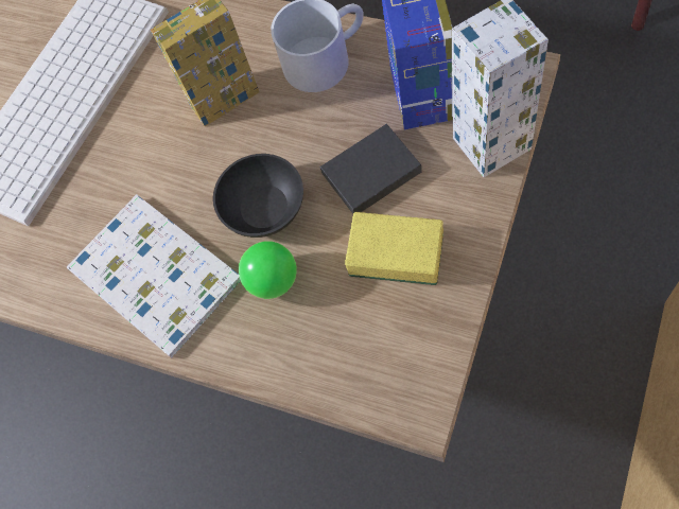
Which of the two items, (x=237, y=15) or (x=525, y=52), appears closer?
(x=525, y=52)

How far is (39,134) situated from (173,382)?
0.78 meters

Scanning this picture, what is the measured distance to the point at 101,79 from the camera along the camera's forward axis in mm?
1151

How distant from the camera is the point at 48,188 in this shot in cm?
110.1

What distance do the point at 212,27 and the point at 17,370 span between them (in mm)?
1126

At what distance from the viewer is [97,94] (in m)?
1.14

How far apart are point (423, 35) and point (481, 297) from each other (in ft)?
0.98

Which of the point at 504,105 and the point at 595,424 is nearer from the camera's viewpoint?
the point at 504,105

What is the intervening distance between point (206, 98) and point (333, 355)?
36.4cm

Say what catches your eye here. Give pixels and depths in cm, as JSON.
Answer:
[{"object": "box", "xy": [497, 84], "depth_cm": 86.7}, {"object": "book", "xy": [154, 275], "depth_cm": 103.2}, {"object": "sponge", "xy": [395, 248], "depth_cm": 97.8}]

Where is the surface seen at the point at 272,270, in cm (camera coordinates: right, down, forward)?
(-7.5, 1.8, 96.0)

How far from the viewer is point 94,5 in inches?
47.34

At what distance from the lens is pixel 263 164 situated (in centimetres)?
106.0

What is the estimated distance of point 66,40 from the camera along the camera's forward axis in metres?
1.19

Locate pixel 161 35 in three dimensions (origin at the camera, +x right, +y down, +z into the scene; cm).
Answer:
(-20.2, -24.9, 97.7)

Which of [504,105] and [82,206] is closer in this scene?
[504,105]

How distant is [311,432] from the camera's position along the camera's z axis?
1699 millimetres

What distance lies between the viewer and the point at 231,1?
1.20 meters
